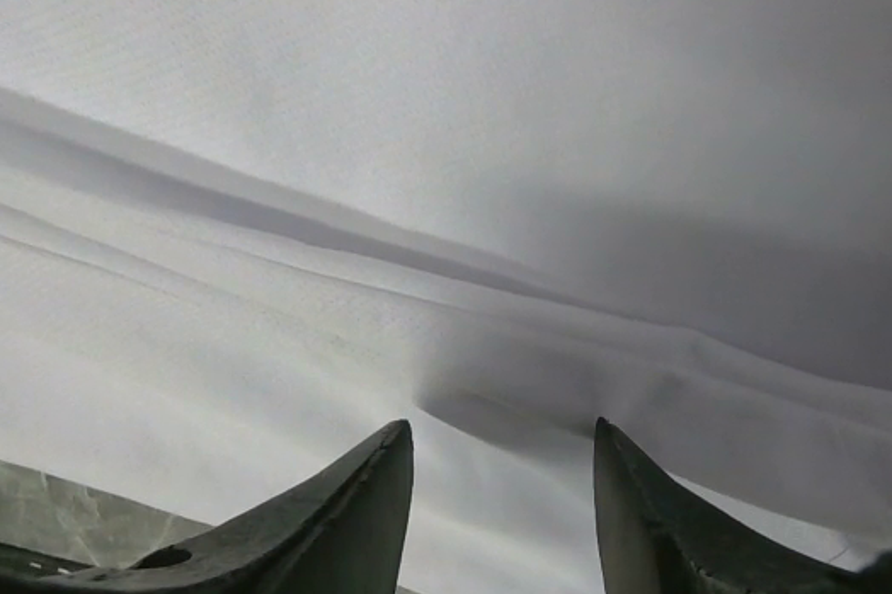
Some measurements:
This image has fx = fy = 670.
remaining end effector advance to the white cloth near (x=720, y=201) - 0.021 meters
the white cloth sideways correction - right: 0.042 meters
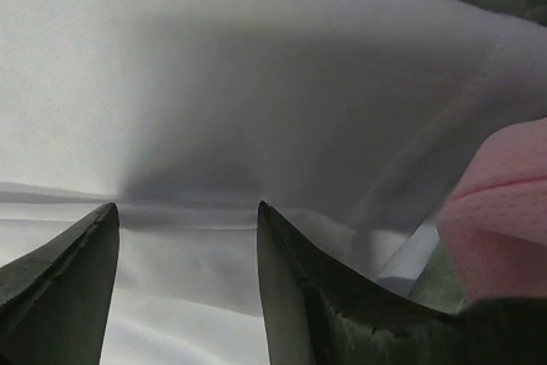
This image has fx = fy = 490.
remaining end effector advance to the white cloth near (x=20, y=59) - 0.021 meters
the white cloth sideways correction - left: 0.043 meters
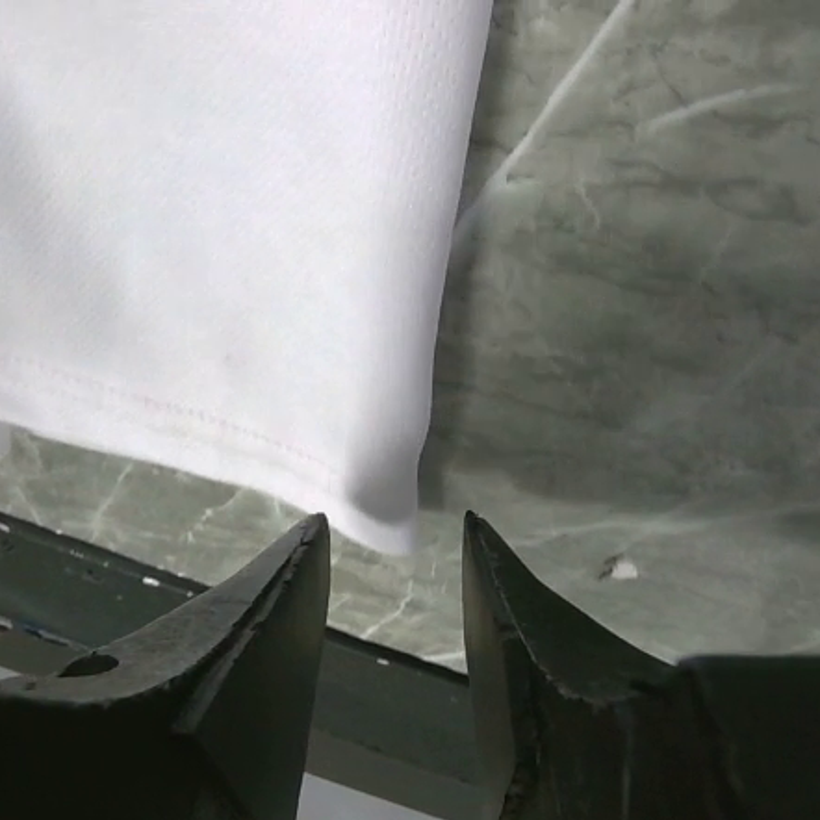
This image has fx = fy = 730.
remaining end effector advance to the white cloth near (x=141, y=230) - 0.037 meters
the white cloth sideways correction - left: 0.048 meters
